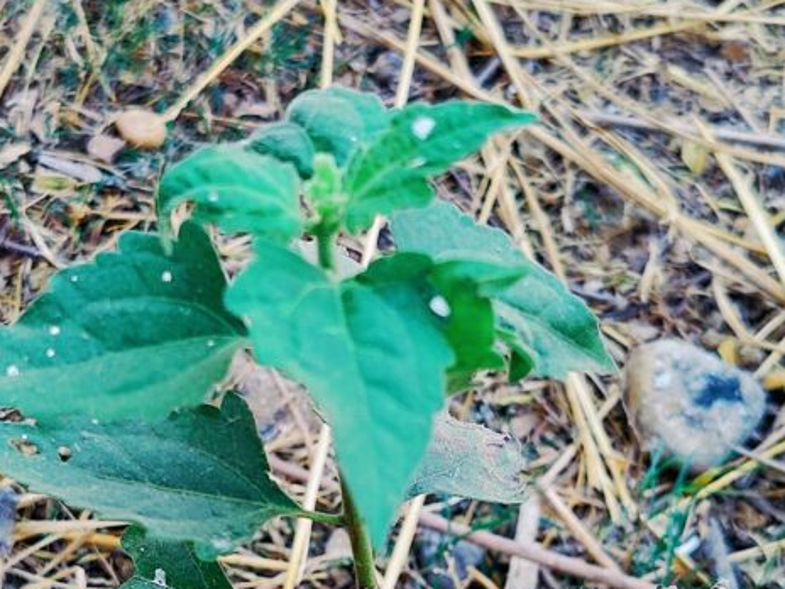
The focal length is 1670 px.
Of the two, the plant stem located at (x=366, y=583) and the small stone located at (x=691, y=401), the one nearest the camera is the plant stem.
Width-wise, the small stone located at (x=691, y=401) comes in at 3.9 cm.
